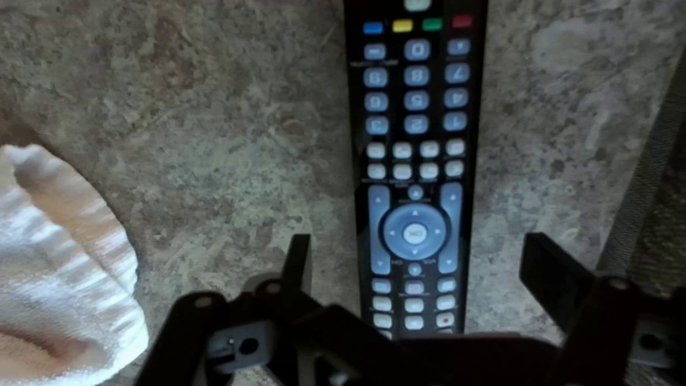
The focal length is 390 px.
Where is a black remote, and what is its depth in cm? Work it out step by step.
Position in the image: (415, 161)
Endpoints: (357, 168), (475, 168)
Span in pixels = 475 - 357 = 118 px
Actual span ~ 4.4 cm
Depth = focal length * actual span / span in pixels = 390 * 4.4 / 118 = 14.5 cm
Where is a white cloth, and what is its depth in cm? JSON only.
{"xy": [70, 257], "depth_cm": 16.8}
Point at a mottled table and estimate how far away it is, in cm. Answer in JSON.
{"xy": [214, 134], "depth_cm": 17.2}
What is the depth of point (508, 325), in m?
0.208
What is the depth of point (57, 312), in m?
0.180
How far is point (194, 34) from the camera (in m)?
0.156
